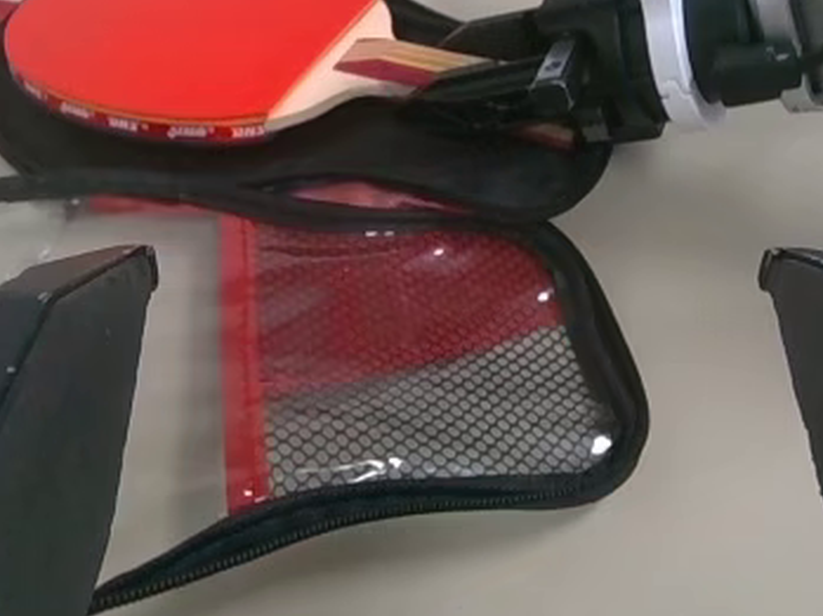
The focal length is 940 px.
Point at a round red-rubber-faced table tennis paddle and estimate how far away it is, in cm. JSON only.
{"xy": [284, 53], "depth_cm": 37.0}
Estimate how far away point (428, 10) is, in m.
0.404
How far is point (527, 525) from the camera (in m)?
0.240
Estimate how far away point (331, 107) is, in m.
0.367
